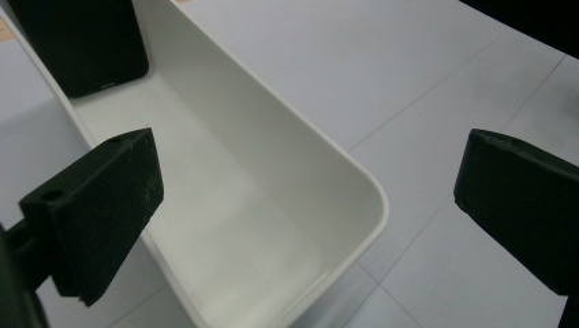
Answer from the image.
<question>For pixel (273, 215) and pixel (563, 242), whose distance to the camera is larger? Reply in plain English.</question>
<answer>In terms of distance to the camera, between pixel (273, 215) and pixel (563, 242) the larger belongs to pixel (273, 215).</answer>
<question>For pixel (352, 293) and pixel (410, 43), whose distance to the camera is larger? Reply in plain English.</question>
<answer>In terms of distance to the camera, between pixel (352, 293) and pixel (410, 43) the larger belongs to pixel (410, 43).</answer>
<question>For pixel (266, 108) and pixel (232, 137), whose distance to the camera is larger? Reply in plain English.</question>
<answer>In terms of distance to the camera, between pixel (266, 108) and pixel (232, 137) the larger belongs to pixel (232, 137).</answer>
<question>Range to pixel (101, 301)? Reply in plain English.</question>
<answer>The camera depth at pixel (101, 301) is 0.174 meters.</answer>
